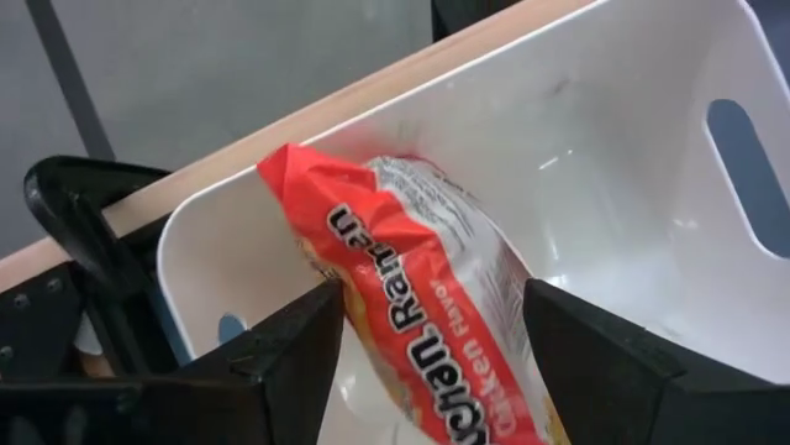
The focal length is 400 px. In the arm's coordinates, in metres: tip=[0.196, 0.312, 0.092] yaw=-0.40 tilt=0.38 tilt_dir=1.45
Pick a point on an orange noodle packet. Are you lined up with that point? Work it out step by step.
Orange noodle packet: at (425, 308)
Where the gripper would land: (435, 296)
Gap right in the image ~ -0.002 m
Gap up in the image ~ -0.001 m
Image right, in the arm's axes = (cos(yaw), sin(yaw)) = (cos(-0.40), sin(-0.40)) = (0.921, -0.389)
Image up, in the arm's axes = (-sin(yaw), cos(yaw)) = (0.389, 0.921)
Move = gap right * image right + gap up * image up = -0.002 * (0.921, -0.389) + (-0.001) * (0.389, 0.921) = (-0.002, 0.000) m
New position = tip + move = (0.196, 0.312) + (-0.002, 0.000) = (0.194, 0.312) m
Distance to move = sqrt((-0.002)**2 + 0.000**2) = 0.002 m
Lined up (within 0.02 m)? 0.002 < 0.02, so yes
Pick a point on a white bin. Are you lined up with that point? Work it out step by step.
White bin: at (642, 147)
Where the gripper would land: (435, 296)
Gap right in the image ~ 0.094 m
Gap up in the image ~ 0.057 m
Image right, in the arm's axes = (cos(yaw), sin(yaw)) = (cos(-0.40), sin(-0.40)) = (0.921, -0.389)
Image up, in the arm's axes = (-sin(yaw), cos(yaw)) = (0.389, 0.921)
Move = gap right * image right + gap up * image up = 0.094 * (0.921, -0.389) + 0.057 * (0.389, 0.921) = (0.109, 0.016) m
New position = tip + move = (0.196, 0.312) + (0.109, 0.016) = (0.305, 0.328) m
Distance to move = sqrt(0.109**2 + 0.016**2) = 0.110 m
Lined up (within 0.02 m)? 0.110 >= 0.02, so no
